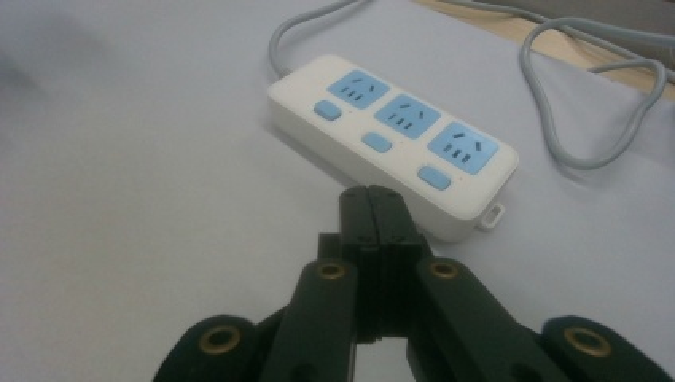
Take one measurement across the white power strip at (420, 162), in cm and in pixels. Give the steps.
Actual span ≈ 17.5 cm
Opposite edges: (275, 84), (502, 207)
Apparent span = sqrt((502 - 275)^2 + (207 - 84)^2) = 258 px
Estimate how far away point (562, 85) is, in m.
0.304
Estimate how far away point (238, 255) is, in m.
0.201
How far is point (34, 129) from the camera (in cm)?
25.8
